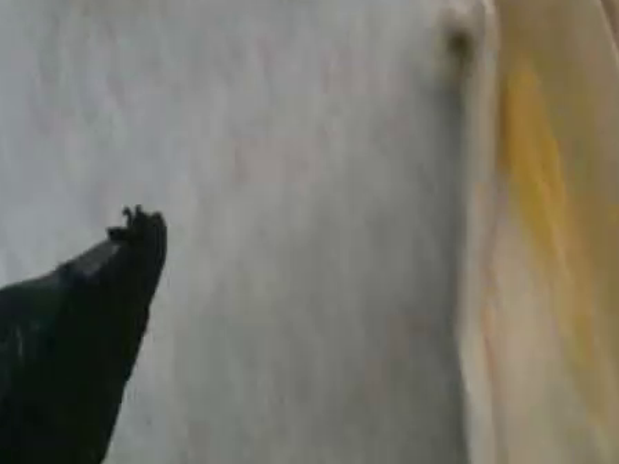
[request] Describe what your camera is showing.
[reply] A dark, tapered gripper tip with a ragged end reaches in from the lower left over a plain grey surface, with a pale and yellowish blurred area along the right side.
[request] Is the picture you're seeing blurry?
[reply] Yes, much of it is blurred.
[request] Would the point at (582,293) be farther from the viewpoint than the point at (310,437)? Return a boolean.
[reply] false
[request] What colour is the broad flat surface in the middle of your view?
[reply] Grey
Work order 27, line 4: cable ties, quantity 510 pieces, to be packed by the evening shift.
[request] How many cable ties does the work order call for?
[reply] 510 pieces
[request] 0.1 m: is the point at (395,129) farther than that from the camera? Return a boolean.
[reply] true
